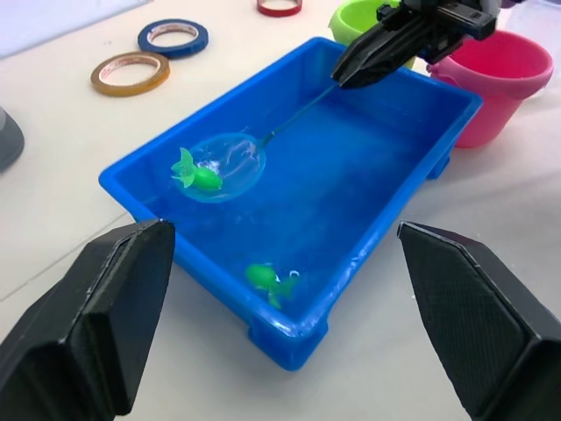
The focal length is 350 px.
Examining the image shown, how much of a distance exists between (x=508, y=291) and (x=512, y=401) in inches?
0.73

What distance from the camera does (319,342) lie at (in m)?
0.238

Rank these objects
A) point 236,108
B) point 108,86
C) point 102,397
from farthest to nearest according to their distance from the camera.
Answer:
point 108,86, point 236,108, point 102,397

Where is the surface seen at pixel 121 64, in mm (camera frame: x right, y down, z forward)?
(-232, -218, 506)

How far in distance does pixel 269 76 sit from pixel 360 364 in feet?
0.871

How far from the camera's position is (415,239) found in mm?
91

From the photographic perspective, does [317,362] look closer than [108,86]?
Yes

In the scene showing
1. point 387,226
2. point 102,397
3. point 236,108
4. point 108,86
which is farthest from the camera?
point 108,86

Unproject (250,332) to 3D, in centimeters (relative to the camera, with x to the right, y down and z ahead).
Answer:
(-1.9, 8.5, 24.1)

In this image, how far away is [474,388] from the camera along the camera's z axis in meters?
0.066

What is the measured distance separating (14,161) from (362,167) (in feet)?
1.238

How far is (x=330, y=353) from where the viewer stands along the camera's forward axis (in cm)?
23.6

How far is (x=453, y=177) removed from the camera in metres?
0.351

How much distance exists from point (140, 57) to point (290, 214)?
38.1 centimetres

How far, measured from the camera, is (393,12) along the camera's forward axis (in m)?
0.251

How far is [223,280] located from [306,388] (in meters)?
0.095

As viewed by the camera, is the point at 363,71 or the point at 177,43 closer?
the point at 363,71

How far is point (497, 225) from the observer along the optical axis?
1.034ft

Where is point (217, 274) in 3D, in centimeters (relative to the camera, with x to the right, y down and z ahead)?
(-3.5, 3.6, 19.9)

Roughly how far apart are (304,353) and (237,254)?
91 mm

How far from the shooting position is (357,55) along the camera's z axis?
0.831 feet

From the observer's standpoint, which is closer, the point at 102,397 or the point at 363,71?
the point at 102,397

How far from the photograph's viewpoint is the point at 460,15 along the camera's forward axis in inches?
8.87
